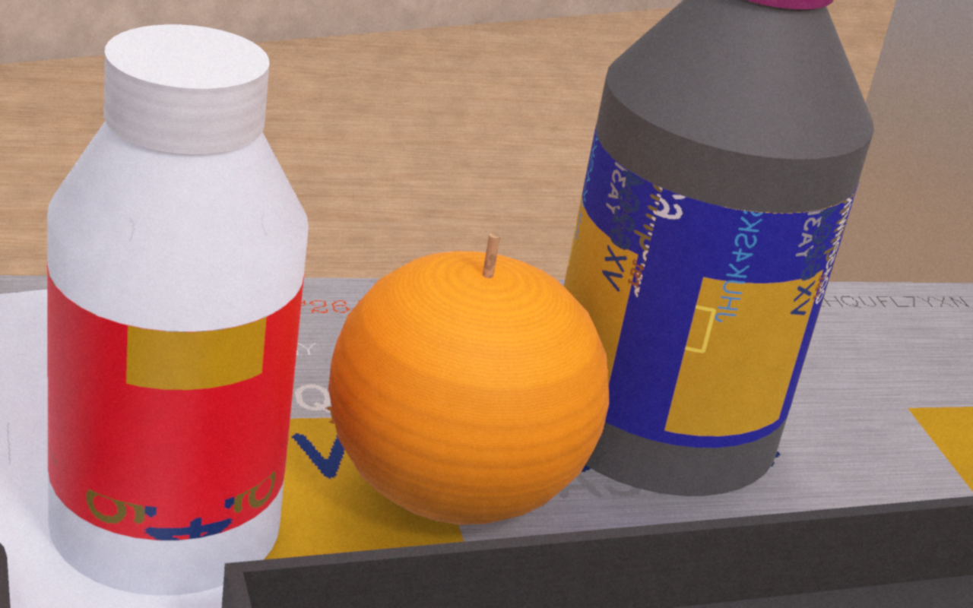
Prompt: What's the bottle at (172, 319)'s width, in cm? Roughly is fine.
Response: 5

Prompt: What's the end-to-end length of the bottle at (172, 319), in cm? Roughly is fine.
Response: 12

